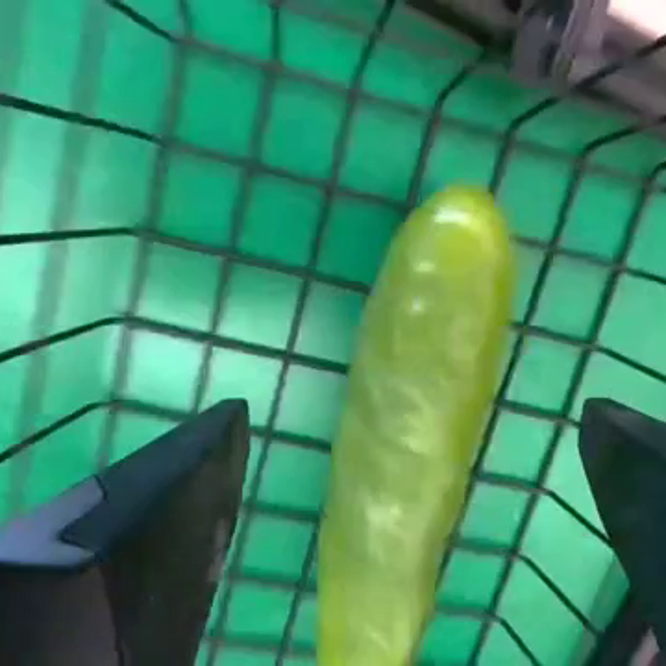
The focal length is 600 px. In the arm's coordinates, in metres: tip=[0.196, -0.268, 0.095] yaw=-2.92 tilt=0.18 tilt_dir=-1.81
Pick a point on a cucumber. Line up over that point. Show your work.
Cucumber: pixel (413, 426)
Spot straight below the gripper: (393, 355)
Error right in the picture: about 0.006 m
Error up in the picture: about -0.020 m
Picture right, in the arm's axes = (cos(yaw), sin(yaw)) = (cos(-2.92), sin(-2.92)) = (-0.976, -0.220)
Picture up, in the arm's axes = (-sin(yaw), cos(yaw)) = (0.220, -0.976)
Move = error right * picture right + error up * picture up = 0.006 * (-0.976, -0.220) + (-0.020) * (0.220, -0.976) = (-0.010, 0.018) m
Target = tip + move = (0.196, -0.268) + (-0.010, 0.018) = (0.186, -0.250) m
Length of the move = sqrt((-0.010)^2 + 0.018^2) = 0.021 m
Lined up to begin with (within 0.02 m)? 0.021 >= 0.02, so no
